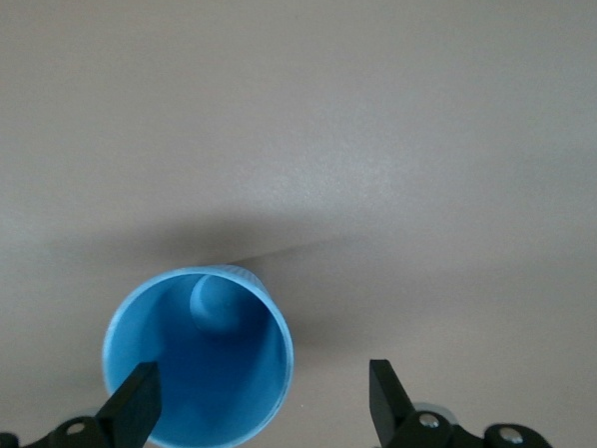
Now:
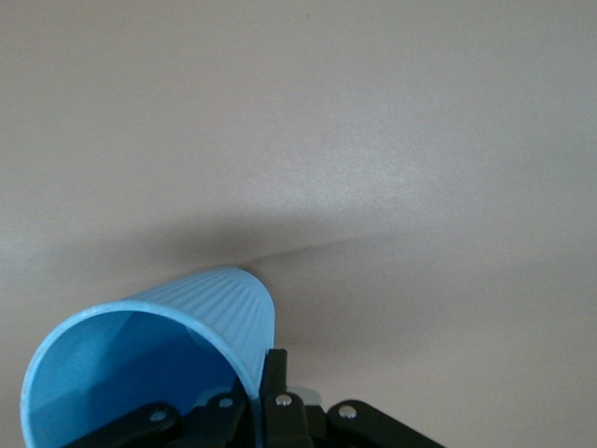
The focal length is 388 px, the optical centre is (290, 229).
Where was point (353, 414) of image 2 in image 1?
on the gripper
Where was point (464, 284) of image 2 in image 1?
[431, 267]
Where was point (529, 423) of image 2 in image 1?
[485, 393]
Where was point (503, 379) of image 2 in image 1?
[463, 353]
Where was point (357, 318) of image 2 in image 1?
[334, 296]
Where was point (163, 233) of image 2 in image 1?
[157, 214]
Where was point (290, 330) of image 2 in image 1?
hidden
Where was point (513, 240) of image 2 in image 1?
[475, 229]
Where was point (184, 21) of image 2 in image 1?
[181, 19]
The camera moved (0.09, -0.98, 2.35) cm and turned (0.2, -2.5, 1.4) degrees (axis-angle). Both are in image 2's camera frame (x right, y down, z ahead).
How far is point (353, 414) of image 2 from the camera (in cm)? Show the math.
In image 1: it moves with the camera, so can't triangulate
Depth by eye ≈ 10.7 cm
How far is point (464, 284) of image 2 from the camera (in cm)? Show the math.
In image 1: (431, 267)
Lens distortion: small
Corrected for the turn = (431, 267) rotated by (-0.2, 2.5, -1.4) degrees = (451, 265)
Parallax in y = 265 - 284 = -19 px
Pixels from centre = 265 - 229 = 36 px
Depth = (focal length * move down - pixels from centre * move ahead) / parallax = (388 * (-0.98) - 36 * 2.35) / (-19) = (-380.24 - 84.6) / (-19) = -464.84 / (-19) = 24.5 cm
